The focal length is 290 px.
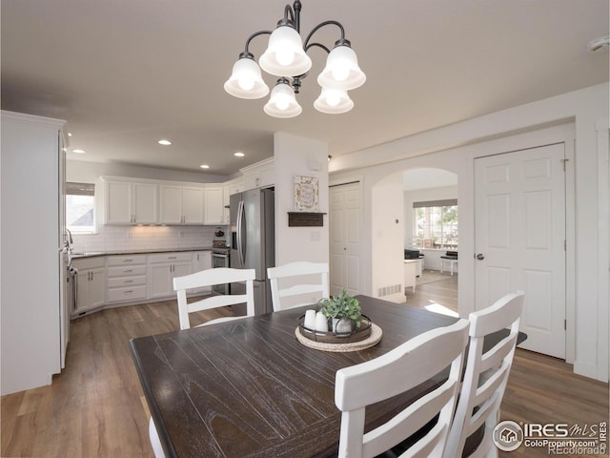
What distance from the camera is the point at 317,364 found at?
107 cm

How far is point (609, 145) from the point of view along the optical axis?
240cm

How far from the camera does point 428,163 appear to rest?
12.8 ft

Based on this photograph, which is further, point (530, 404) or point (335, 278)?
point (335, 278)

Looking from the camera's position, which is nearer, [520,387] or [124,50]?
[124,50]

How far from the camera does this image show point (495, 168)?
3.27 meters

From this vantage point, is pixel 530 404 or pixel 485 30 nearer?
pixel 485 30

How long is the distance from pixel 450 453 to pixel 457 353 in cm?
49

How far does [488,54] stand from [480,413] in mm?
2201

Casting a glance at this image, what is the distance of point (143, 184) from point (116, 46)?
368cm

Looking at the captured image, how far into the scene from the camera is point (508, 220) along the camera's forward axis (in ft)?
10.4

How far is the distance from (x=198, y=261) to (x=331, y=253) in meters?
2.47

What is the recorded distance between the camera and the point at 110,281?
4.65m

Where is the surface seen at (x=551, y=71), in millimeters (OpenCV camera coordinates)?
(1907, -1221, 2250)

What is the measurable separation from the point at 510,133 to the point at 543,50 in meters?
1.20

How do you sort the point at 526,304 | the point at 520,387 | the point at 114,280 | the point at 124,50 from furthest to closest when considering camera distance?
the point at 114,280 > the point at 526,304 > the point at 520,387 > the point at 124,50

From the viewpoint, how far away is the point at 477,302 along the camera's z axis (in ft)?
11.3

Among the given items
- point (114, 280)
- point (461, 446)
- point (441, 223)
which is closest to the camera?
point (461, 446)

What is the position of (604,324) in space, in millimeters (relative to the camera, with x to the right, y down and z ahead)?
(2503, 800, 2428)

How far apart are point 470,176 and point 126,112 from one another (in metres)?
3.85

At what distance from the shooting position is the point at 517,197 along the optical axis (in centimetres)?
311

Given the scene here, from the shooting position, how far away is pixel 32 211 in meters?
2.33

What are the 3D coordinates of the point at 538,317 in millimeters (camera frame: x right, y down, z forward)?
(2383, 898, 2961)
